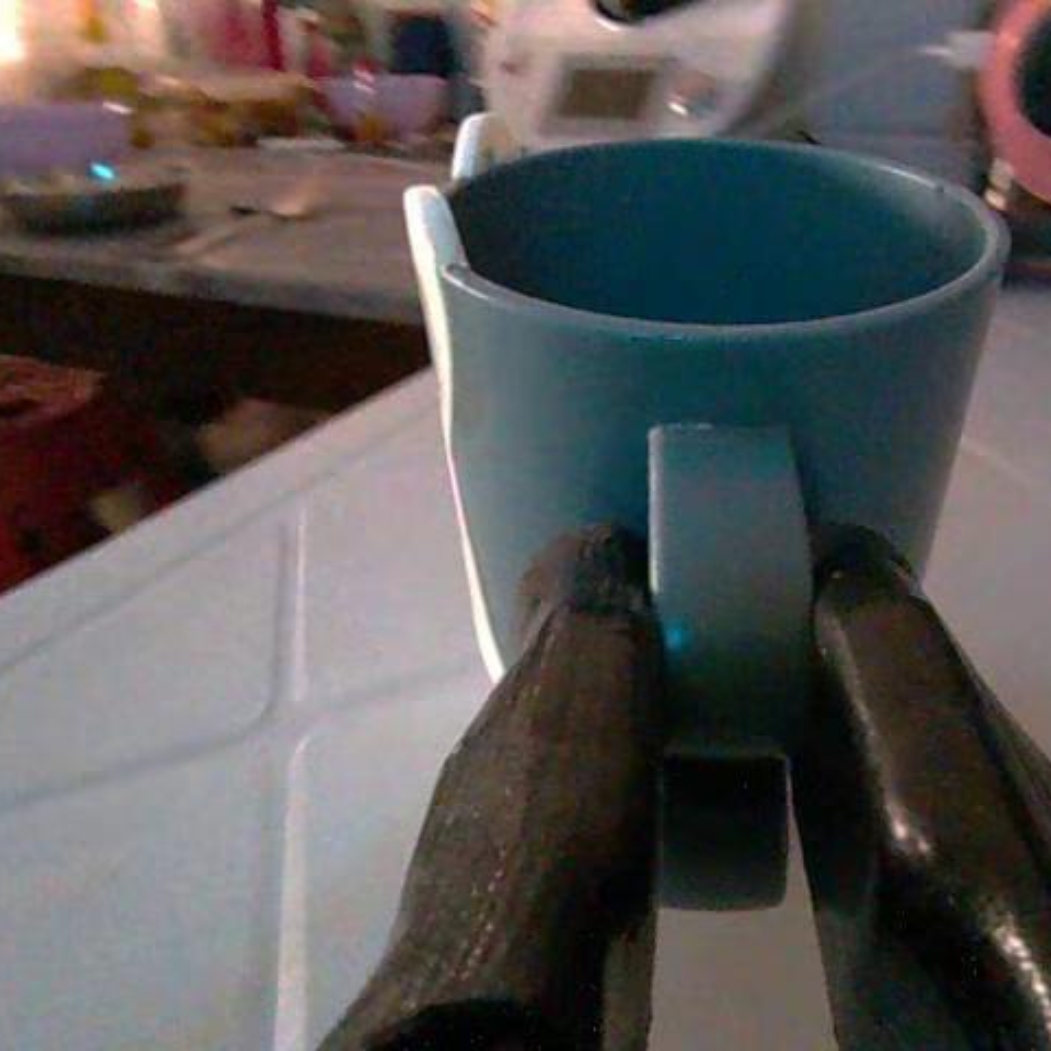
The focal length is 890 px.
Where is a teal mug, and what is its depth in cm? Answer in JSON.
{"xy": [706, 344], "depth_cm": 8.5}
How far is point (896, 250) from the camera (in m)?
0.14
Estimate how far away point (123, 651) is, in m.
0.19
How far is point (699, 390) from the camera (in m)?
0.09
